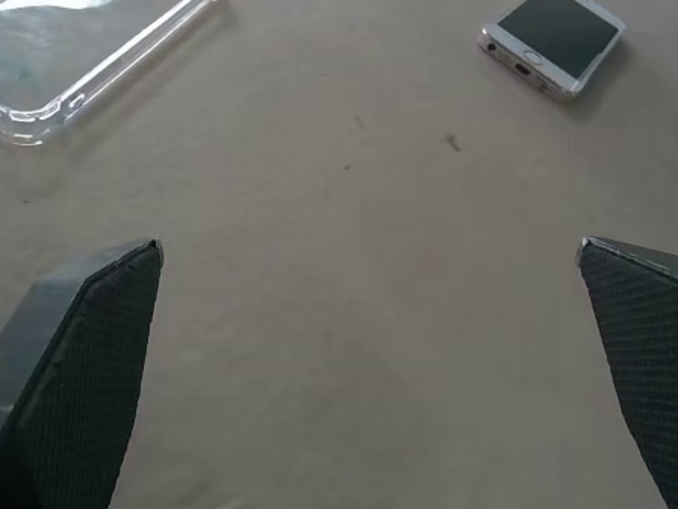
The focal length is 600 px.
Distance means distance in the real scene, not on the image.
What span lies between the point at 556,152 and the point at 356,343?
140 mm

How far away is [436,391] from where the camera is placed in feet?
0.515

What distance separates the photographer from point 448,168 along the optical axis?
214 mm

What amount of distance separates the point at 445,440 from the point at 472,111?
143 millimetres

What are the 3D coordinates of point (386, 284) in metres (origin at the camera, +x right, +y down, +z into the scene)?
(0.014, 0.008, 0.173)

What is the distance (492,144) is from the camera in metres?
0.234

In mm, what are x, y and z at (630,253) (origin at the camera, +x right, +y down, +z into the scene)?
(43, 0, 90)

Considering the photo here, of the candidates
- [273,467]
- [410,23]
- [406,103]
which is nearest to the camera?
[273,467]

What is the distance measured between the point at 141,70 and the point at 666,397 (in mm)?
171

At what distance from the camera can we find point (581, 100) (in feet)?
0.927

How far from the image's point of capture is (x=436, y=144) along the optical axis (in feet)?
0.721

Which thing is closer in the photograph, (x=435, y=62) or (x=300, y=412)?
(x=300, y=412)

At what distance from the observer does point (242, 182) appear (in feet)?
0.576

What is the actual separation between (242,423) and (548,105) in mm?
207

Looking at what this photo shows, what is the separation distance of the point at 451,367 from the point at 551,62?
0.185 metres

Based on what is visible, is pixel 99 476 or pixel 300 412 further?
pixel 300 412

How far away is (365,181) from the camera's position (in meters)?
0.195

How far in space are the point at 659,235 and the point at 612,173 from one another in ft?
0.108

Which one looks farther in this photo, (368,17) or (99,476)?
(368,17)

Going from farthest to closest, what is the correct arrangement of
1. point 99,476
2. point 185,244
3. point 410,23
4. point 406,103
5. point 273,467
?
point 410,23
point 406,103
point 185,244
point 273,467
point 99,476

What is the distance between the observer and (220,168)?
0.576ft

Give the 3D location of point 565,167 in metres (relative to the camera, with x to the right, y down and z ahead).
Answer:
(0.091, -0.035, 0.243)

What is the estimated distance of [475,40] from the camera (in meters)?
0.282
